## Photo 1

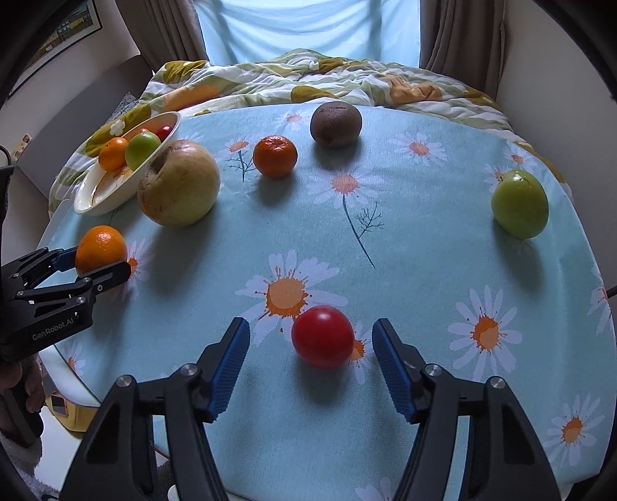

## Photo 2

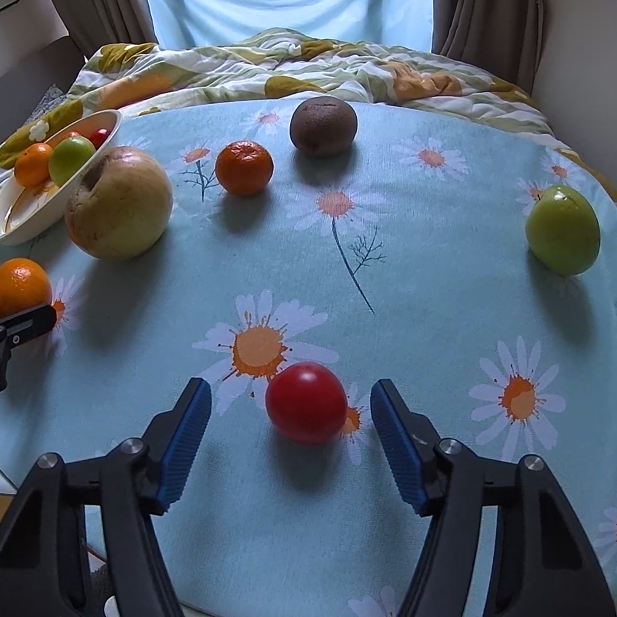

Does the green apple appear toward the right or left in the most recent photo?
Left
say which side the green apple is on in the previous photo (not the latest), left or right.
Left
